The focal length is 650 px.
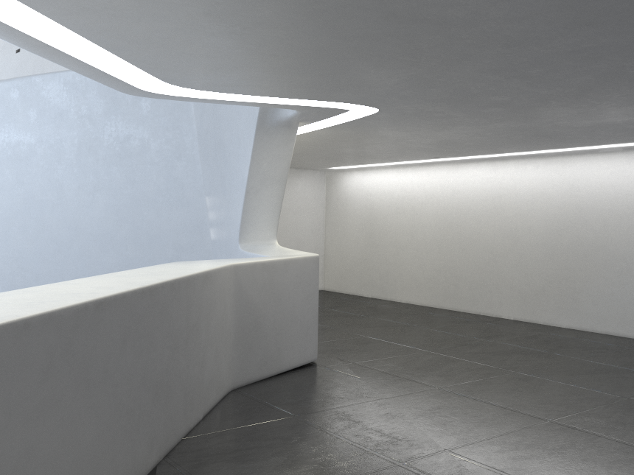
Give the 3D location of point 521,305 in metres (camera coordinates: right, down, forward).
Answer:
(4.79, 1.59, 15.20)

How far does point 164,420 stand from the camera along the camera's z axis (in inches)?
243

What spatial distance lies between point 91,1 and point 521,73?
4.46m

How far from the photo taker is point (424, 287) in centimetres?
1765

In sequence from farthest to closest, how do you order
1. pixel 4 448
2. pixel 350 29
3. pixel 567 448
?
pixel 567 448 > pixel 350 29 > pixel 4 448

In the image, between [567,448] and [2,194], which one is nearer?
[567,448]

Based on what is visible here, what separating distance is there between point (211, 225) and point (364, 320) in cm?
404

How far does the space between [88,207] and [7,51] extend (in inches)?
825

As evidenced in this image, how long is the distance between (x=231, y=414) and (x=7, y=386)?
4.15 metres

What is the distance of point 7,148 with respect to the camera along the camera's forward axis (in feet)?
56.1

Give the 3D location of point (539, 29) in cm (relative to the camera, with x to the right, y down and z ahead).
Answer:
(187, -175, 543)

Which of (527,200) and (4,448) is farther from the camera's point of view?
(527,200)

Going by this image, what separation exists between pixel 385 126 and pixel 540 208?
18.4 feet

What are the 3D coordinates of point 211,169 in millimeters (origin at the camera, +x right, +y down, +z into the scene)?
(-2176, -1413, 13511)

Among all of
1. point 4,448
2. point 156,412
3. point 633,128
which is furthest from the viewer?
point 633,128

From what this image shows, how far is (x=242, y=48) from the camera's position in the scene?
5.89 m

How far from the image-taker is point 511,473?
591 centimetres

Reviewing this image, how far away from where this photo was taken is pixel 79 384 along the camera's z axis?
453cm

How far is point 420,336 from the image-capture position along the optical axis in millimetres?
12879

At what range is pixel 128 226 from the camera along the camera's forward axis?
15217 mm

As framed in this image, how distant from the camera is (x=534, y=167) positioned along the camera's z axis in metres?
14.9

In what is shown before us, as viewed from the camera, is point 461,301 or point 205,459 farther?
point 461,301

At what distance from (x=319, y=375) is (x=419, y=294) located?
8680 millimetres
